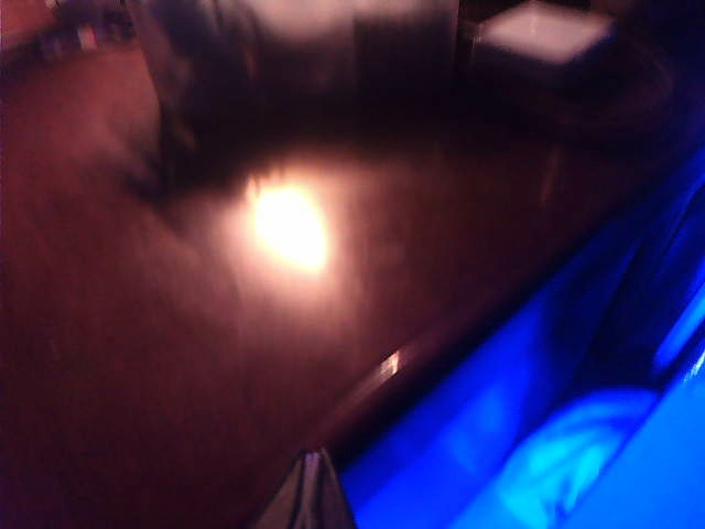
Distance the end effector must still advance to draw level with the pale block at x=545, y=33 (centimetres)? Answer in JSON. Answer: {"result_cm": 34.7}
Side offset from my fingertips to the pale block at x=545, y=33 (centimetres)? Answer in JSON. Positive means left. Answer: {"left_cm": -14.0}
